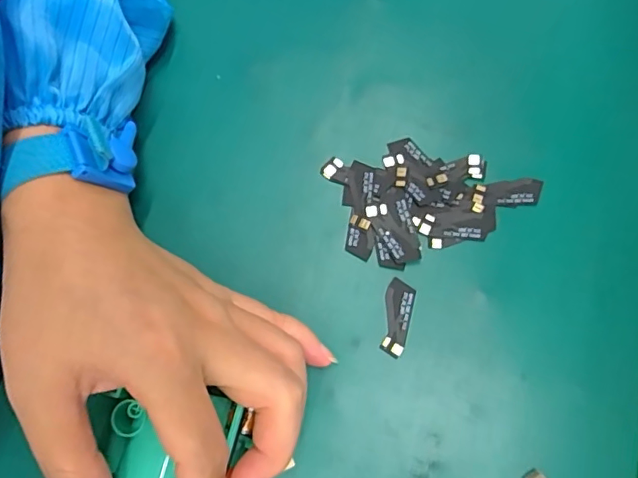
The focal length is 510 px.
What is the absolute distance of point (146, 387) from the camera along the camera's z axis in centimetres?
18.4

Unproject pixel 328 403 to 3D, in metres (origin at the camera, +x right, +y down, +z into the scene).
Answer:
(0.004, 0.079, 0.247)

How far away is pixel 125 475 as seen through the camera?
208mm

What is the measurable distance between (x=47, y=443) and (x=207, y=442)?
60 mm

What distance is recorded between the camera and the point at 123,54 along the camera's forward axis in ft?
0.809

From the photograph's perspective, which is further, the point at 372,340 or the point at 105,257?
the point at 372,340

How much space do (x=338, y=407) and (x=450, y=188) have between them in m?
0.124

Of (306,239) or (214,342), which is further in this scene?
(306,239)

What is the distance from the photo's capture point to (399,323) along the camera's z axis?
25.4 cm

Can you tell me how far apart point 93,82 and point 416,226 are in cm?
17.1

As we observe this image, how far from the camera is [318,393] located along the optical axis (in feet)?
0.811

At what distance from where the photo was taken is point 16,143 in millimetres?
222

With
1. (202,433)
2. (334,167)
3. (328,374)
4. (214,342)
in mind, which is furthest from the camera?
(334,167)

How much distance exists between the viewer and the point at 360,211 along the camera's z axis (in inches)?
10.55

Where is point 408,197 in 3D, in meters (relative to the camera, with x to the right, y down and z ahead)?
(0.046, -0.021, 0.267)

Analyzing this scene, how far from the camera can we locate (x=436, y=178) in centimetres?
26.8

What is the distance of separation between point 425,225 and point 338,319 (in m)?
0.065

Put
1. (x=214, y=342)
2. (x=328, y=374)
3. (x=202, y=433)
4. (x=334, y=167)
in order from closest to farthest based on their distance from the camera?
1. (x=202, y=433)
2. (x=214, y=342)
3. (x=328, y=374)
4. (x=334, y=167)

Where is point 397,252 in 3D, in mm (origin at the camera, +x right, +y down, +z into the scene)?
(40, 7, 260)

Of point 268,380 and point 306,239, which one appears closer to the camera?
point 268,380

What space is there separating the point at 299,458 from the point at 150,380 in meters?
0.091

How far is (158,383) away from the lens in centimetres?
18.4
